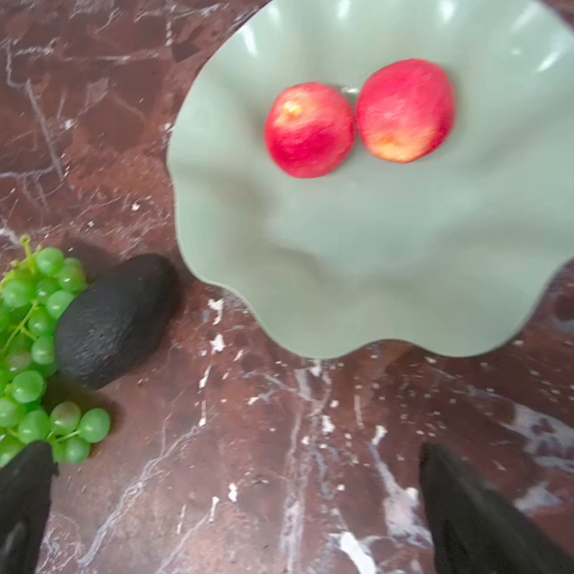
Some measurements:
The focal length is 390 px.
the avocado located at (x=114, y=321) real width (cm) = 5
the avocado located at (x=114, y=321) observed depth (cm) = 24
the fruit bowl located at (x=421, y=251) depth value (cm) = 24
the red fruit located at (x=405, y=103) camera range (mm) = 226
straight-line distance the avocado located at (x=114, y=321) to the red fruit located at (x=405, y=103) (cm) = 21
